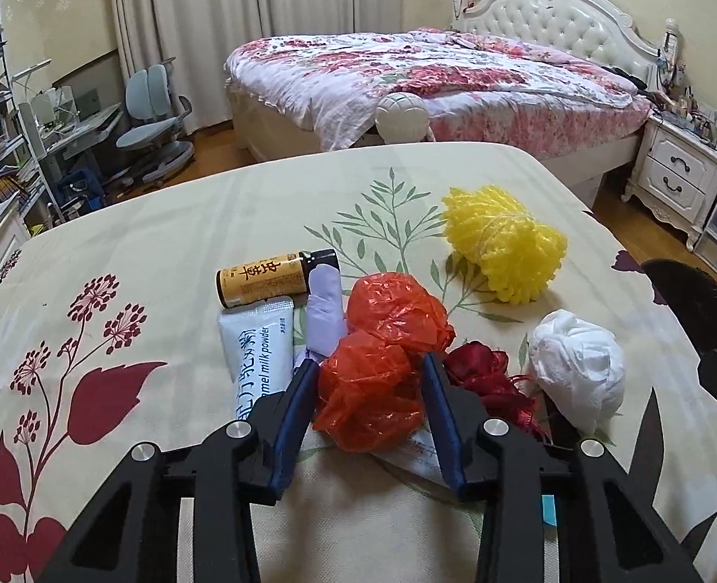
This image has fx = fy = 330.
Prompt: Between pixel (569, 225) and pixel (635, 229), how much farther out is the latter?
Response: 0.98 m

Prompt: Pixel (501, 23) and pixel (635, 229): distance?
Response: 1.83 m

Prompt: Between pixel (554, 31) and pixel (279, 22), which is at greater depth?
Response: Pixel (279, 22)

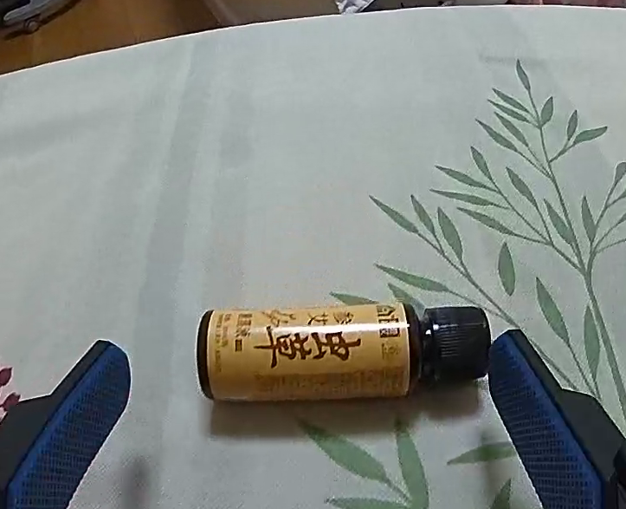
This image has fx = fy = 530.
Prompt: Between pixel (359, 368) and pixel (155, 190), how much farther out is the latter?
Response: 0.07 m

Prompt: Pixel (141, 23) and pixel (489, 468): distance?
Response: 1.86 m

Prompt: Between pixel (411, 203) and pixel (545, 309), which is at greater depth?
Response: Pixel (411, 203)

